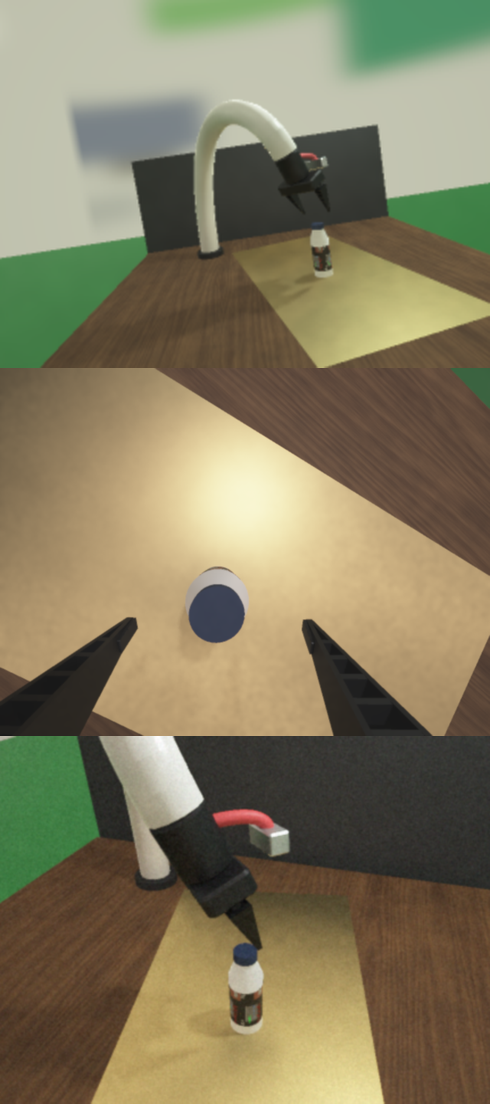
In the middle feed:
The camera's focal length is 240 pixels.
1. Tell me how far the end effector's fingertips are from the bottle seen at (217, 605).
Measured from the fingertips, the bottle seen at (217, 605) is 0.026 meters away.
